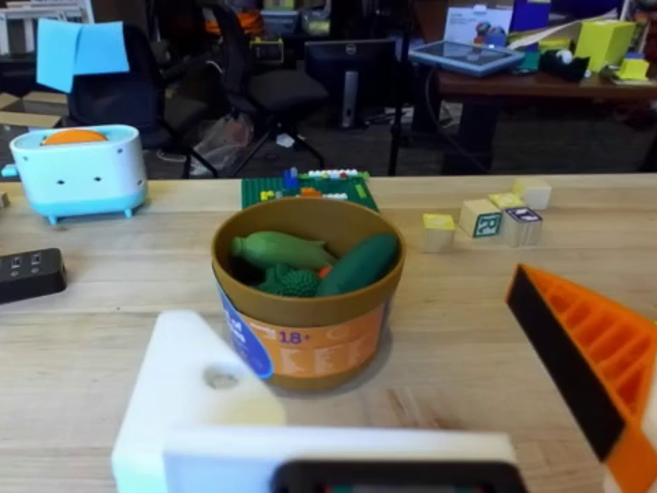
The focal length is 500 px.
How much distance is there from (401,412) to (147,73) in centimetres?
156.7

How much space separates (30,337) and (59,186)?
182mm

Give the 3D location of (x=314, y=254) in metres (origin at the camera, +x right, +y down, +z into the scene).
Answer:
(-0.012, 0.006, 0.395)

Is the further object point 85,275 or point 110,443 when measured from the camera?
point 85,275

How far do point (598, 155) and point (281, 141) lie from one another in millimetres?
1603

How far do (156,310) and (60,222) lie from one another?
208 mm

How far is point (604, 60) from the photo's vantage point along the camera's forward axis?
1.463m

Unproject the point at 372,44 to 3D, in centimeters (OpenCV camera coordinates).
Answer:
(24.6, -113.8, 285.7)

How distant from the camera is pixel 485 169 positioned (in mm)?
1608

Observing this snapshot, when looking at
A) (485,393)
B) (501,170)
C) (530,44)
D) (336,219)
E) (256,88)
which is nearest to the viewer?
(485,393)

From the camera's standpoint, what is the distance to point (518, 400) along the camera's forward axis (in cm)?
37.0

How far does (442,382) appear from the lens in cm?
37.9

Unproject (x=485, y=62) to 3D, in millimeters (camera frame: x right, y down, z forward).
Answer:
(455, -539, 1513)

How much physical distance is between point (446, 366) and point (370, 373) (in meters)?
0.061

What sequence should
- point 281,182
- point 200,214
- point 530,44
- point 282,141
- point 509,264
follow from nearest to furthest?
point 509,264 < point 200,214 < point 281,182 < point 530,44 < point 282,141

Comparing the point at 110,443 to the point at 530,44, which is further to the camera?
the point at 530,44

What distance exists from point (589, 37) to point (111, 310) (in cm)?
152.8

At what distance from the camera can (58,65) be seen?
1483 millimetres

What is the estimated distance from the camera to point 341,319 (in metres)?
0.326

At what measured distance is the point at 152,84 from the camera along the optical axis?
1.634 meters

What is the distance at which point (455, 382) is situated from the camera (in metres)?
0.380

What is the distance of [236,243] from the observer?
1.262 ft

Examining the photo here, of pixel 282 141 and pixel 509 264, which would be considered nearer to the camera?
pixel 509 264
